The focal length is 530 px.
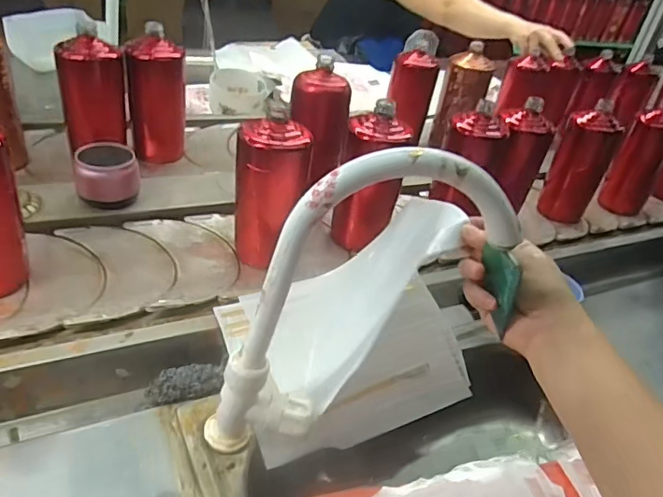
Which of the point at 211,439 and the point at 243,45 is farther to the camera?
the point at 243,45

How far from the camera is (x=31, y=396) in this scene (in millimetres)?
483

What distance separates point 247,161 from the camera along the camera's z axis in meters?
0.568

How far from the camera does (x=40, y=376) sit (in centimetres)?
47.5

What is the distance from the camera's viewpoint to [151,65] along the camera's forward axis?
71.6 centimetres

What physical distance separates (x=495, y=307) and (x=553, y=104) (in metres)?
0.789

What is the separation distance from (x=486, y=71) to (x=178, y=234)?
1.933ft

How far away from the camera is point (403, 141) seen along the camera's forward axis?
0.624 meters

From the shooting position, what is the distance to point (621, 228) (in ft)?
2.787

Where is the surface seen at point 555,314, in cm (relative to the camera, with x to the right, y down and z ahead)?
(17.4, 5.1, 40.5)

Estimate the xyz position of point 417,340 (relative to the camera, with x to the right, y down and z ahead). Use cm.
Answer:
(9.6, 10.3, 58.8)

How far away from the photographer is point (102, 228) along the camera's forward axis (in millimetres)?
640

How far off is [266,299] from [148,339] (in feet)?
0.610

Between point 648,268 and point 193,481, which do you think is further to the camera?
point 648,268

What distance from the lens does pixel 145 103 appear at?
29.12 inches

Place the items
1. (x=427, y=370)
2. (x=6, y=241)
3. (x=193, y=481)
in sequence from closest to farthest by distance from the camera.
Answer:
(x=193, y=481), (x=6, y=241), (x=427, y=370)

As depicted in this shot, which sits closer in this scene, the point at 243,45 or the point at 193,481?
the point at 193,481

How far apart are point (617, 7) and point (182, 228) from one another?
1.771m

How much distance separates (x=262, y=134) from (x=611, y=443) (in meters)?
0.418

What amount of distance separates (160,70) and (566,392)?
63.5cm

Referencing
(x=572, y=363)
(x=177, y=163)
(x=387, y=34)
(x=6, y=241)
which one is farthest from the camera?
(x=387, y=34)

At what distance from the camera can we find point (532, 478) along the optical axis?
474mm

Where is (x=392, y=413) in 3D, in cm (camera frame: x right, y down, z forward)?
(6.4, 17.3, 55.0)
